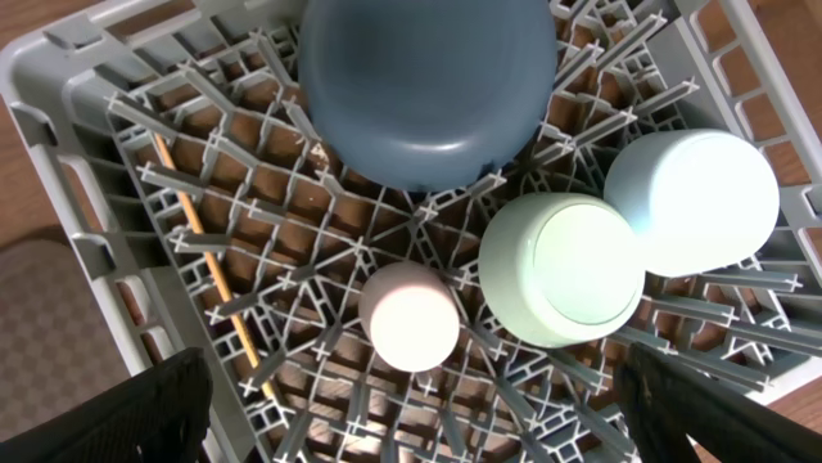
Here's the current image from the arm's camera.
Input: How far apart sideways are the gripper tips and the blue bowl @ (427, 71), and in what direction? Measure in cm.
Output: 1.2 centimetres to the right.
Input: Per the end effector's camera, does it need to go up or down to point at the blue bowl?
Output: Up.
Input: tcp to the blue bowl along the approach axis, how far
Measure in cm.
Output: 22.7 centimetres.
